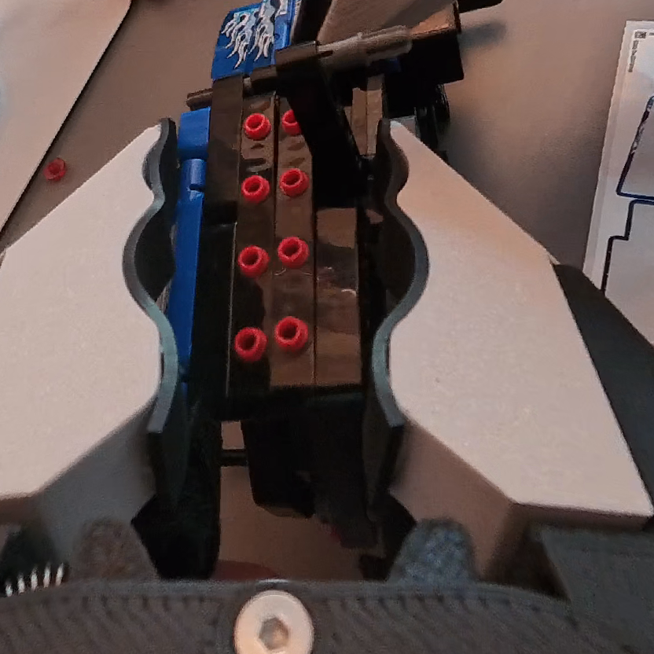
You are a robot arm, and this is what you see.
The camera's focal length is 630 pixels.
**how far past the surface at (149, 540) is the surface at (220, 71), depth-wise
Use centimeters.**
approximately 7.3 centimeters

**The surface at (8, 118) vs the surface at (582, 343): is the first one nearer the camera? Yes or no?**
no

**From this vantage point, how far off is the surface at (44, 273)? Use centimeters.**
approximately 8.8 centimeters

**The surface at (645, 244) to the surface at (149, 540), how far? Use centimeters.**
approximately 15.2 centimeters

